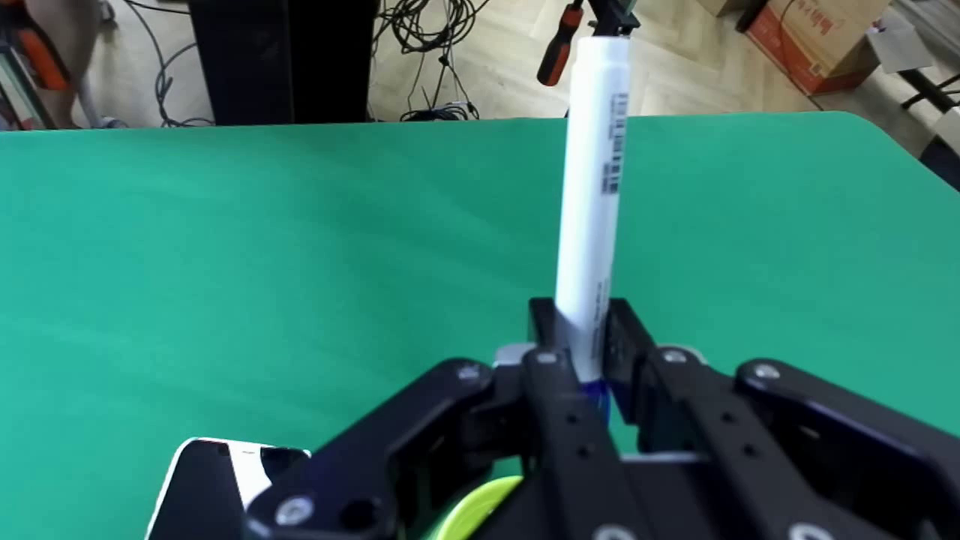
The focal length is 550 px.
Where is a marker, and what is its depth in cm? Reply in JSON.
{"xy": [601, 66], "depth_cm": 13.6}
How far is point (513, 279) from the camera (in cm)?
42.4
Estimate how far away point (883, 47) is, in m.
2.046
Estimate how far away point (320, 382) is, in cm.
34.5
